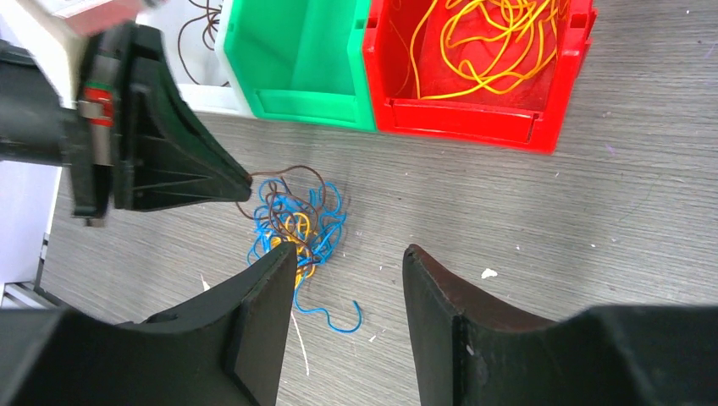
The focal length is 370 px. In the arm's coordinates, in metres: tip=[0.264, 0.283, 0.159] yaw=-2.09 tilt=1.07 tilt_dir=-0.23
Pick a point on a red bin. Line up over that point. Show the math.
Red bin: at (474, 123)
Going straight down, the gripper lands at: (437, 253)
Offset right in the image: about 0.037 m
Offset up in the image: about 0.082 m
Image right, in the arm's axes = (cos(yaw), sin(yaw)) = (cos(-2.09), sin(-2.09)) = (-0.496, -0.868)
Image up, in the arm's axes = (-sin(yaw), cos(yaw)) = (0.868, -0.496)
Move = offset right * image right + offset up * image up = 0.037 * (-0.496, -0.868) + 0.082 * (0.868, -0.496) = (0.053, -0.073) m
Goal = tip + move = (0.264, 0.283) + (0.053, -0.073) = (0.317, 0.210) m
Length of the move = sqrt(0.053^2 + (-0.073)^2) = 0.090 m
Already lined up (within 0.02 m)? 0.090 >= 0.02, so no
